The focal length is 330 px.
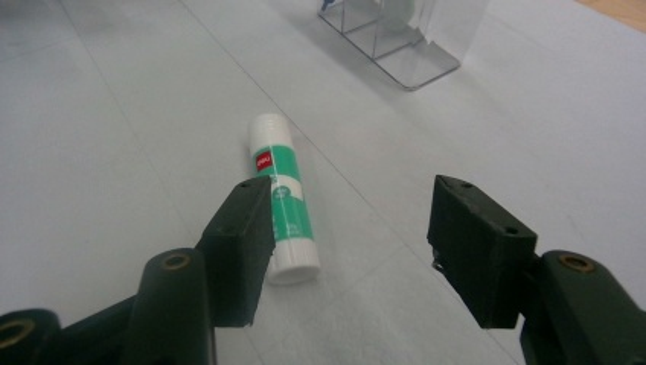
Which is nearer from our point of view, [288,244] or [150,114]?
[288,244]

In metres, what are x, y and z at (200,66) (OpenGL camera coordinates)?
(-0.096, 0.092, -0.261)

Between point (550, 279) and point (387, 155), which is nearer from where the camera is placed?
point (550, 279)

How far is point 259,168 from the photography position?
179mm

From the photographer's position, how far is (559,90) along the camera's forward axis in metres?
0.245

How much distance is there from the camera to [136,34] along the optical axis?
284 mm

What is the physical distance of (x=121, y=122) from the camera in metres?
0.228

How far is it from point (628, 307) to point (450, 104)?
0.203 meters

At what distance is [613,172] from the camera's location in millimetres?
206

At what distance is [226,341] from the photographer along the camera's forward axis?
154 mm

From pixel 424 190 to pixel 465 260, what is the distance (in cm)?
12.1

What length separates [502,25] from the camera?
11.41 inches

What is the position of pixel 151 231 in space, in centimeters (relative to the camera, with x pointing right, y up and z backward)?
(-9.5, -2.8, -18.4)

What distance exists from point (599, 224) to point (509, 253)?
0.167m

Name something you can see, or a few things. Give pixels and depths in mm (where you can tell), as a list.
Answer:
- clear plastic organizer (402, 38)
- green-and-white glue stick (282, 198): 166 mm

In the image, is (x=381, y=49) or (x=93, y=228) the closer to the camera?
(x=93, y=228)

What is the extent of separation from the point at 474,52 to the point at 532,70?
0.150 ft

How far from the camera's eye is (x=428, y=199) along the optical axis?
0.195m
